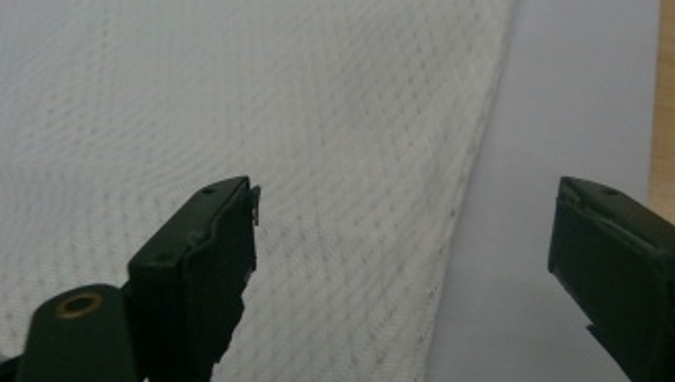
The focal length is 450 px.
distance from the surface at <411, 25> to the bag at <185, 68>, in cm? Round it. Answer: 10 cm.
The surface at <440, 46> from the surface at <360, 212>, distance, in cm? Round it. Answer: 8 cm.
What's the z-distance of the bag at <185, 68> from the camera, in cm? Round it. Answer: 21 cm.
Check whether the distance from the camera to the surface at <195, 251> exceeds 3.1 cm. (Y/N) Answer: Y.
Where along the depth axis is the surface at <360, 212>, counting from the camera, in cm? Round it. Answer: 17 cm.
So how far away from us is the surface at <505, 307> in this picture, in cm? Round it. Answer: 15 cm.
